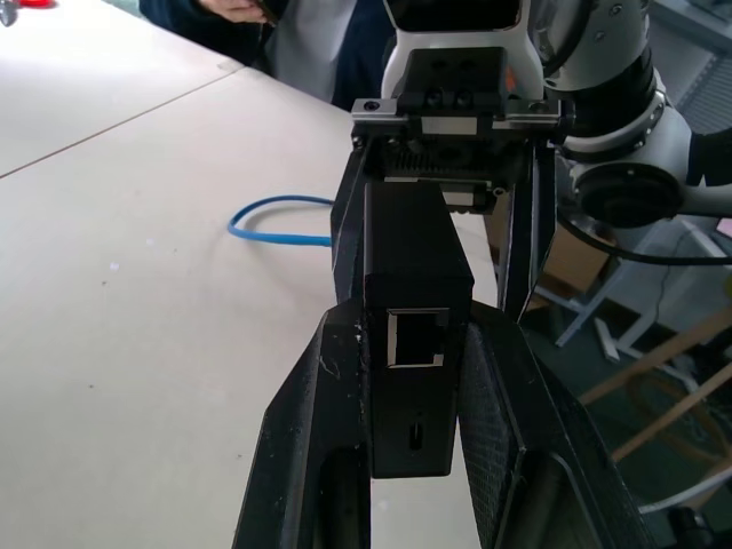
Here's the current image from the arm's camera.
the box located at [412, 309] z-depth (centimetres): 8
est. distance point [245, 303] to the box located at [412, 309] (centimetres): 23
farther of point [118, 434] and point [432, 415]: point [118, 434]
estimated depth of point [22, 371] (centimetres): 21
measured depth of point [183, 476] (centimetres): 20
